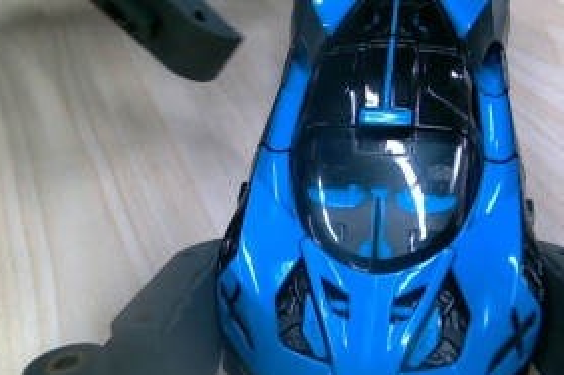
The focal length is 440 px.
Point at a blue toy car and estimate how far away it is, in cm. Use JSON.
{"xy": [380, 279], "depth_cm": 7.6}
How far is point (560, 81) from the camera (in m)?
0.15
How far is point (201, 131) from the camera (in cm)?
15.0
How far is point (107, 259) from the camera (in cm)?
12.6
